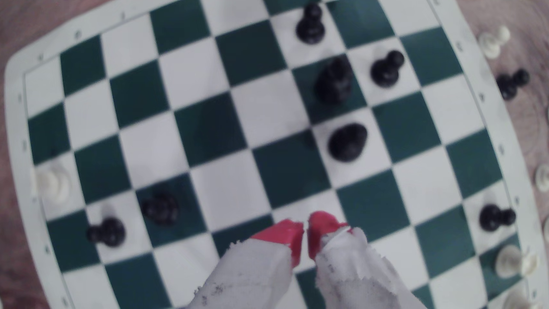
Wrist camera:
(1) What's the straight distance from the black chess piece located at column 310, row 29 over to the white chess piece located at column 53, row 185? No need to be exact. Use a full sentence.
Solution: The white chess piece located at column 53, row 185 lies at a distance from the black chess piece located at column 310, row 29 of about 18 cm.
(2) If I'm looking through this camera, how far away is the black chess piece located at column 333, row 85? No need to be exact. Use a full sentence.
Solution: The black chess piece located at column 333, row 85 appears at a camera distance of 21 cm.
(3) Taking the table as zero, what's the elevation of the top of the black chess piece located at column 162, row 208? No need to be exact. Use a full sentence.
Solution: The top of the black chess piece located at column 162, row 208 is 3 cm above the table.
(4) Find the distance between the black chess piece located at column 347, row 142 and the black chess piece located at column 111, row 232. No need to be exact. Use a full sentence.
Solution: The direct distance between the black chess piece located at column 347, row 142 and the black chess piece located at column 111, row 232 works out to 14 cm.
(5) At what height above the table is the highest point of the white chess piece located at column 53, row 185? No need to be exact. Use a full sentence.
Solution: Measured up from the table, the highest point of the white chess piece located at column 53, row 185 is at 3 cm.
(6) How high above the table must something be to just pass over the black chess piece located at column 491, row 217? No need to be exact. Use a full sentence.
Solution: Measured up from the table, the highest point of the black chess piece located at column 491, row 217 is at 3 cm.
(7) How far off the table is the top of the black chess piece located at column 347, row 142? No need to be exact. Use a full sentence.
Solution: The top of the black chess piece located at column 347, row 142 is 4 cm above the table.
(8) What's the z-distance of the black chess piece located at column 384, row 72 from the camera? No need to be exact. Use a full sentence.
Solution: The range from the camera to the black chess piece located at column 384, row 72 is 22 cm.
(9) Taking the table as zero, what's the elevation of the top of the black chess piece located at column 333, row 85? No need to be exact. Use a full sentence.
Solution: Measured up from the table, the highest point of the black chess piece located at column 333, row 85 is at 3 cm.
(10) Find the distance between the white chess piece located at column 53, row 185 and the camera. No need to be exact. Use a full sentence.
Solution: From where the picture was taken, the white chess piece located at column 53, row 185 is about 21 cm away.
